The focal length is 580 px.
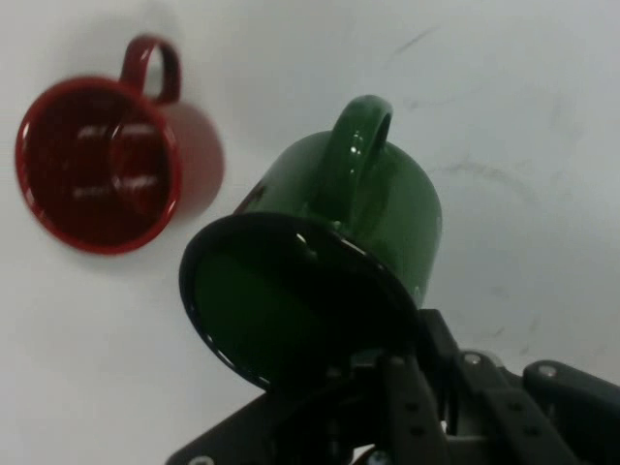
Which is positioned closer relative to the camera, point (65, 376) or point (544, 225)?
point (544, 225)

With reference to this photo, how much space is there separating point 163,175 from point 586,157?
0.263 metres

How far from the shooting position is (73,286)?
1.456 ft

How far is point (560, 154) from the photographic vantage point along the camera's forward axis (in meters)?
0.354

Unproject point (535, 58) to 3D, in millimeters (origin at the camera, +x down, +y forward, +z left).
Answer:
(-102, 346, -131)

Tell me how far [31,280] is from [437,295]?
0.989ft

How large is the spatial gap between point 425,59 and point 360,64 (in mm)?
39

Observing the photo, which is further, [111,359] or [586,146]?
[111,359]

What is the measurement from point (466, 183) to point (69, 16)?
28.1 cm

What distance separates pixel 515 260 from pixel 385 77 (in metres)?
0.141

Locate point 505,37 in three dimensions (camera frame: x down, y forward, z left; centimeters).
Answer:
(-11.4, 34.6, -11.4)

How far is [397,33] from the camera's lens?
0.356 m

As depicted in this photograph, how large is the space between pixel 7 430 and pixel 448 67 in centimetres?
44.1

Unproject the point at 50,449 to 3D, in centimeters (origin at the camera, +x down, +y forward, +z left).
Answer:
(17.7, 48.1, 21.1)

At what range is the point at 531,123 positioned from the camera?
0.354 meters

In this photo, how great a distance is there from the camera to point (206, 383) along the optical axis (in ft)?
1.442

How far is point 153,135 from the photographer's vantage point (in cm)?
37.6

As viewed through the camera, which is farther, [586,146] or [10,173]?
[10,173]

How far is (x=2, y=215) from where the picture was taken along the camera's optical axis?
1.443ft

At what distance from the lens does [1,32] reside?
0.401 m

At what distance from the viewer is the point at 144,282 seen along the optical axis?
0.432 meters
